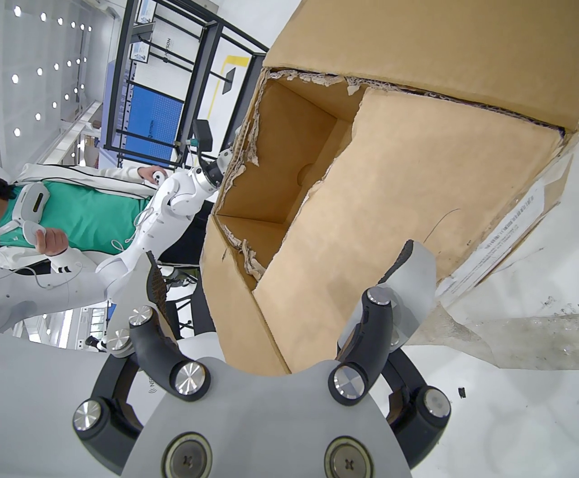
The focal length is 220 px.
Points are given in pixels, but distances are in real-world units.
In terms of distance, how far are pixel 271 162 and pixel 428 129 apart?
26.1 centimetres

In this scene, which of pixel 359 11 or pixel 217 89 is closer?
pixel 359 11

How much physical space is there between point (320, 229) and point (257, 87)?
22.3 cm

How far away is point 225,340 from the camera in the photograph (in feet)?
0.973

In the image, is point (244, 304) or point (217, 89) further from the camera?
point (217, 89)

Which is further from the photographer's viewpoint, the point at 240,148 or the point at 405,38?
the point at 240,148

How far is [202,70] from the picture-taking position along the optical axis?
996 millimetres

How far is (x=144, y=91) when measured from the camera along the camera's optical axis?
2.713 meters

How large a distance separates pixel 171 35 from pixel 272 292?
13.298 ft

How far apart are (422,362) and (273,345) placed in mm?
182

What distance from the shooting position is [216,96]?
2.502 meters

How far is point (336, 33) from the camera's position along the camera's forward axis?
174 millimetres

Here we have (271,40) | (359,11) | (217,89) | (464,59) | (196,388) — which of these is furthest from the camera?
(217,89)

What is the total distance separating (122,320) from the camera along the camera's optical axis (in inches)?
3.38

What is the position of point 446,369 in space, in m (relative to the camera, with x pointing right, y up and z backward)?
(0.191, -0.144, -0.220)

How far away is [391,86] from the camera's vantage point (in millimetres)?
135

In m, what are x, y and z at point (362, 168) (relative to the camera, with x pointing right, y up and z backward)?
(0.065, 0.050, -0.155)

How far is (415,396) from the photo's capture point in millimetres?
70

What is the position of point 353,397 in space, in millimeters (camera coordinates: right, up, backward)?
(21, -42, -54)

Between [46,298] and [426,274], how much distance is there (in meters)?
0.706

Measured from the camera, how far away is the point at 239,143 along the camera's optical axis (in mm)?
316

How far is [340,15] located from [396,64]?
94 mm

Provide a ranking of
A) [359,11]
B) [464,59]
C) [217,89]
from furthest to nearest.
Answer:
[217,89] → [359,11] → [464,59]
